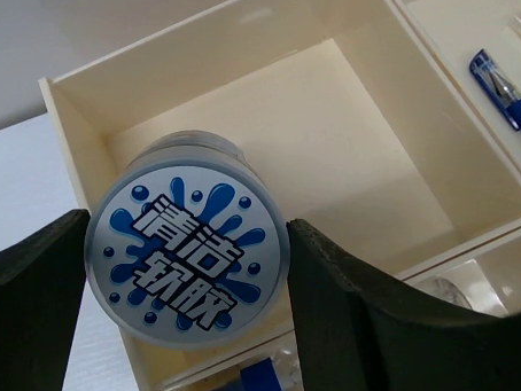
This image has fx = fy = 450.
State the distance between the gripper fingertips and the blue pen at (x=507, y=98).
Distance from the fingertips to the blue pen at (x=507, y=98): 20.6 cm.
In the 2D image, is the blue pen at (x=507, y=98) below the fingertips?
No.
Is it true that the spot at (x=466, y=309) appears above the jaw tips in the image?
No.
